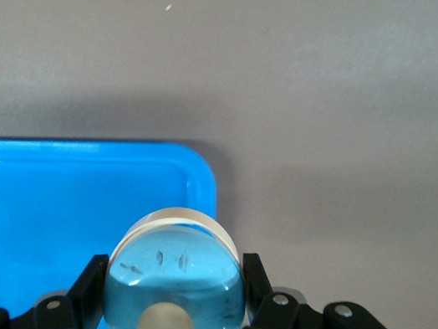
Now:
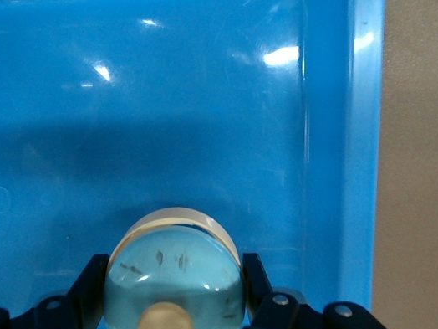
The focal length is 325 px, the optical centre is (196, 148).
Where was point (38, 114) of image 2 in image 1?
[40, 224]
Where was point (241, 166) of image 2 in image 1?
hidden
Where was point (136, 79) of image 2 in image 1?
[96, 211]
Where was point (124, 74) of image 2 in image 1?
[90, 208]
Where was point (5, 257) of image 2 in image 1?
[18, 302]
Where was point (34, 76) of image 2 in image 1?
[38, 204]
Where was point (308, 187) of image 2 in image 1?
hidden
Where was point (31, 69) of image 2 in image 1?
[36, 200]
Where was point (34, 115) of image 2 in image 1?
[37, 225]
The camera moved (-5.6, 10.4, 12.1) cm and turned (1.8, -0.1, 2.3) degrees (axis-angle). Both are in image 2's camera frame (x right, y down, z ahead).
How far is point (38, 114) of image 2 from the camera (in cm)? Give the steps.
In image 1: (40, 224)
Lens distortion: small
With the camera's turn undone = (40, 224) rotated by (-1.8, 0.1, -2.3) degrees = (43, 241)
Parallax in y = 241 - 114 = 127 px
Pixels from centre = 241 - 148 = 93 px
Depth = (focal length × move down - pixels from centre × move ahead) / parallax = (325 × 10.4 - 93 × 12.1) / 127 = (3380 - 1125.3) / 127 = 2254.7 / 127 = 17.8 cm
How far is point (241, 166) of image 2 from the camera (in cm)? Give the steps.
In image 1: hidden, so can't triangulate
Estimated depth ≈ 16.8 cm
